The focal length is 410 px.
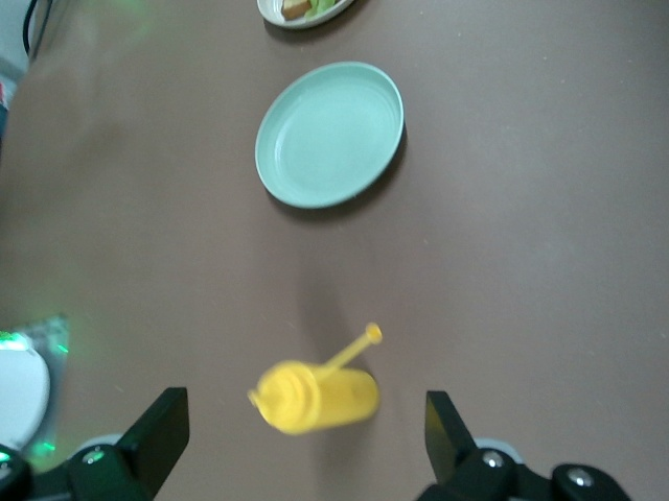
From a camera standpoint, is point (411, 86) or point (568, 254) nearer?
point (568, 254)

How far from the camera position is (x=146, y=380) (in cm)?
52.4

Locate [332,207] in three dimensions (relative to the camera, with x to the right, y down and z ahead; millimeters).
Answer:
(-5, -54, 487)

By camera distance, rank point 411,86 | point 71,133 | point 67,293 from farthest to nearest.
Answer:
point 71,133 > point 67,293 > point 411,86

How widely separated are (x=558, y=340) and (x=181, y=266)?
1.518ft

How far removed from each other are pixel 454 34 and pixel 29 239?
77.6cm

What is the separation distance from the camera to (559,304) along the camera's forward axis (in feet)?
1.180

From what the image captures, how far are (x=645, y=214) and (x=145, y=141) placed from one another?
27.21 inches

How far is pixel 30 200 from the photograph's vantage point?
2.495 ft

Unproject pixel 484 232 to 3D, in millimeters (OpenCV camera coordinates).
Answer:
(148, -20, 405)

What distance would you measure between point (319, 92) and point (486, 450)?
0.509 meters

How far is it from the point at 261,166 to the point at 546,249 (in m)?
0.344

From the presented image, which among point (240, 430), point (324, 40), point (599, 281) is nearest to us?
point (599, 281)

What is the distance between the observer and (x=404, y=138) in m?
0.476

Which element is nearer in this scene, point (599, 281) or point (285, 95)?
point (599, 281)

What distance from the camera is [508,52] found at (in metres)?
0.454

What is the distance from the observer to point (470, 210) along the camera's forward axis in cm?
41.7

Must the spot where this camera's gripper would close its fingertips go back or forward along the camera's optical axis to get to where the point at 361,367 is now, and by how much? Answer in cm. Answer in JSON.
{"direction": "forward", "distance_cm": 25.1}

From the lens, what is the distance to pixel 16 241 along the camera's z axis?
2.428 ft

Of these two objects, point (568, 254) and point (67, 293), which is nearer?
point (568, 254)

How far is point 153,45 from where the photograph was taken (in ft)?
2.472

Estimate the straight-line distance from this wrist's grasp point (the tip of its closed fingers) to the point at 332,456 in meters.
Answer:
0.276

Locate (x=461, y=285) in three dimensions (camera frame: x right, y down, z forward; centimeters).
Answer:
(12.3, 3.3, 39.9)

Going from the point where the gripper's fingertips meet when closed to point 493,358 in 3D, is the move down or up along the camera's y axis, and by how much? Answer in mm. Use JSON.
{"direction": "down", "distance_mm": 38}

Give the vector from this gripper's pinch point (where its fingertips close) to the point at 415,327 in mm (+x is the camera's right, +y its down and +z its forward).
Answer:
(89, 16, 241)

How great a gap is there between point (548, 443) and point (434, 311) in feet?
0.476

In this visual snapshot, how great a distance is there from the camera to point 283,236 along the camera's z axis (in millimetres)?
503
